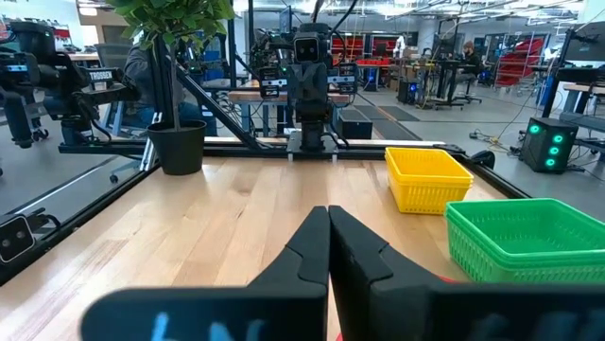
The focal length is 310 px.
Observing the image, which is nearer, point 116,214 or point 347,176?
point 116,214

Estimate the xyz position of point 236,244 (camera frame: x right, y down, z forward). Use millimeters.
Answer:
(-87, 100, 409)

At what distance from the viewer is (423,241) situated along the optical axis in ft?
1.381

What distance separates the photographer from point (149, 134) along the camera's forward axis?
62.3 cm

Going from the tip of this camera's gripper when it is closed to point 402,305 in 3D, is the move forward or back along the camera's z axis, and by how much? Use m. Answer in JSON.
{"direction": "back", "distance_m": 0.060}

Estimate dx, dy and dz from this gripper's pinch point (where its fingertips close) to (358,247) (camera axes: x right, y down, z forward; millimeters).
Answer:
(3, 0, -35)

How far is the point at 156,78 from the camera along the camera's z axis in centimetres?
68.0

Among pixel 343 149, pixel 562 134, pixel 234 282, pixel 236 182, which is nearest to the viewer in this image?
pixel 234 282

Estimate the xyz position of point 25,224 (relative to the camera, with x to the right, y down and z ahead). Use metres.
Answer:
(-0.343, 0.067, 0.375)

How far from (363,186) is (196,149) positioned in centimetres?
35.9

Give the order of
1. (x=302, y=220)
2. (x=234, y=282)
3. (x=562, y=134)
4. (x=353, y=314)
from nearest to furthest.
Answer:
(x=353, y=314), (x=234, y=282), (x=302, y=220), (x=562, y=134)

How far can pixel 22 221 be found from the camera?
36.9 cm

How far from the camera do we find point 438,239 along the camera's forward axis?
427 mm

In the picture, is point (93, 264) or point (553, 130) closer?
point (93, 264)

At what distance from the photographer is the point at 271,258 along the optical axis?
0.380 metres

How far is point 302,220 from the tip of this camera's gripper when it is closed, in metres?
0.371

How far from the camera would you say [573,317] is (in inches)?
1.36

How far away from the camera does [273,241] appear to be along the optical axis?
419 mm

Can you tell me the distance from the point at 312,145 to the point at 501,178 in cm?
41.4

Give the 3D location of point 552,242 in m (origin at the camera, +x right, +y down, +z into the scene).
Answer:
(0.323, 0.092, 0.388)

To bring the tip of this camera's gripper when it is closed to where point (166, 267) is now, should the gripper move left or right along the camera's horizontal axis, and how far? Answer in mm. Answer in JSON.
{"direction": "left", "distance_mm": 172}

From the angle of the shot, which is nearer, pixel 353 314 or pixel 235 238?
pixel 353 314

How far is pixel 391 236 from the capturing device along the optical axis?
0.433 meters

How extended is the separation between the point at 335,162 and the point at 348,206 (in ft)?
0.759

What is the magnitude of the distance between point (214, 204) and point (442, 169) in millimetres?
423

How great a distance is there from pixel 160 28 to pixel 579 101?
4518 mm

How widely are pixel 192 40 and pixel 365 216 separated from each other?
1.532 ft
